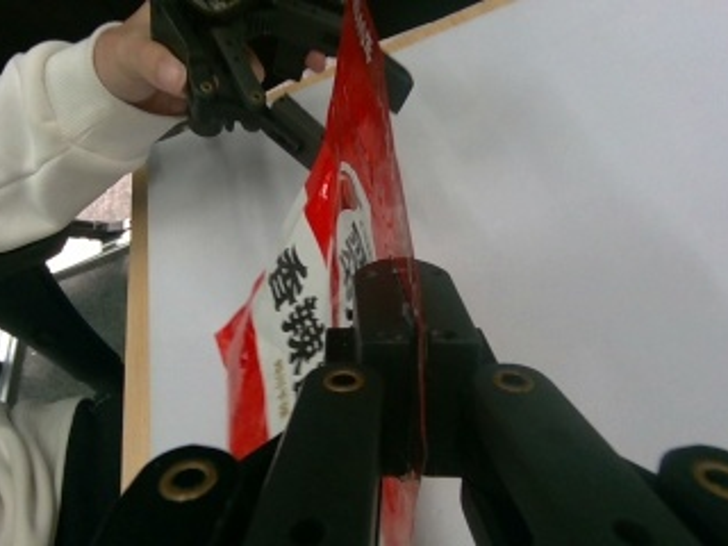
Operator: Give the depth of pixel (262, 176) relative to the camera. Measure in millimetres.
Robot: 355
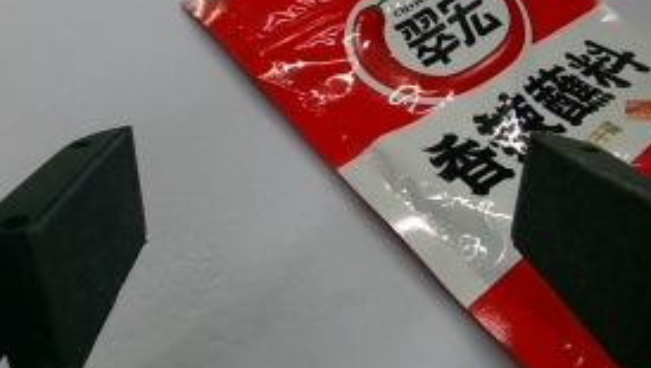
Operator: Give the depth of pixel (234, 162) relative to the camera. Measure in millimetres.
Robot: 174
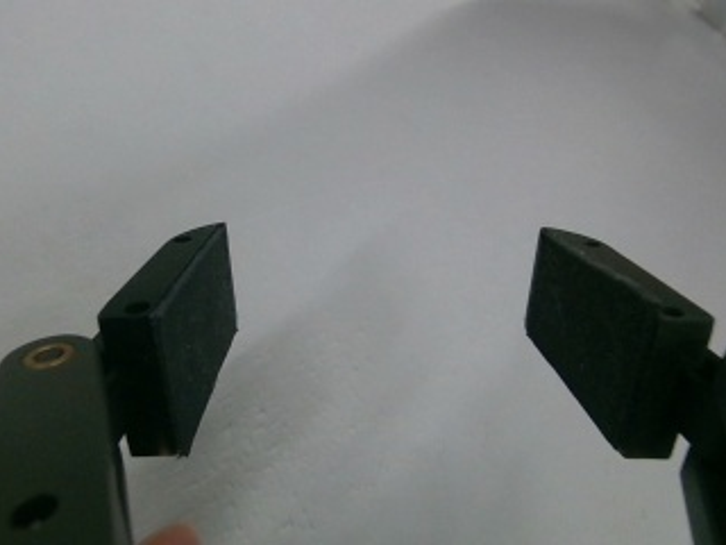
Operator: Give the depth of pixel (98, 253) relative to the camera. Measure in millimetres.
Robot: 136
